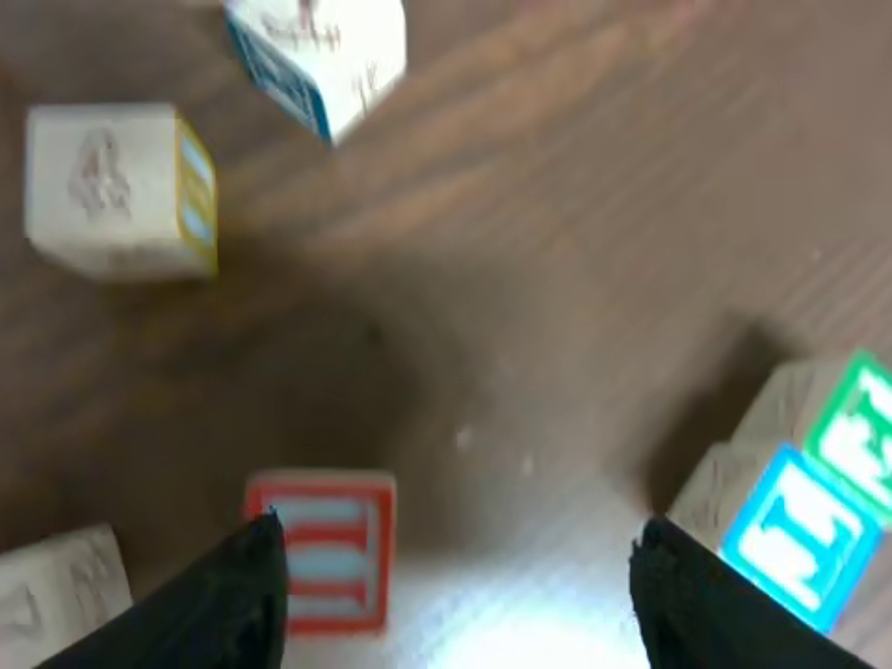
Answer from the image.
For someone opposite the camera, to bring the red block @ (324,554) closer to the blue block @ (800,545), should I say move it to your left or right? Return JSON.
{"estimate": "left"}

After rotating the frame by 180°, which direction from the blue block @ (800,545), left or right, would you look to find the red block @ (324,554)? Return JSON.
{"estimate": "right"}

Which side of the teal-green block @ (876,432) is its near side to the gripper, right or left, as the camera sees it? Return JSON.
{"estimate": "left"}

